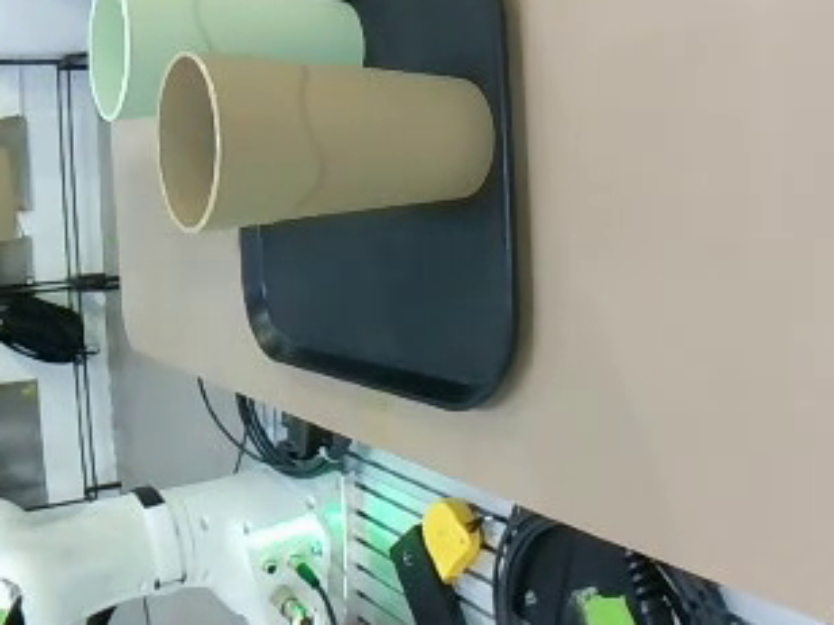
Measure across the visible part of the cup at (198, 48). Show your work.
Real size ~ 17.3 cm
Edge pixels: (90, 48), (364, 48)
Apparent size = 364 - 90 = 274 px
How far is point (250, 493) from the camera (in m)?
1.020
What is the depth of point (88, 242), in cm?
436.0
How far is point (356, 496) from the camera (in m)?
0.980
